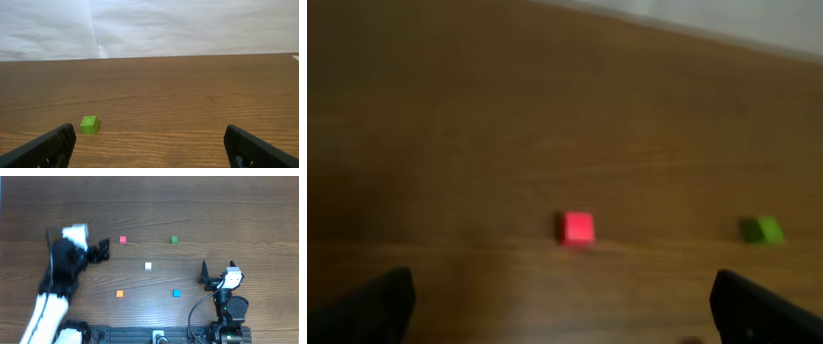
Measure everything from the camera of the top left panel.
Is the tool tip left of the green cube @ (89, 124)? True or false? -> False
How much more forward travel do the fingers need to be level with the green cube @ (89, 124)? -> 6.2 inches
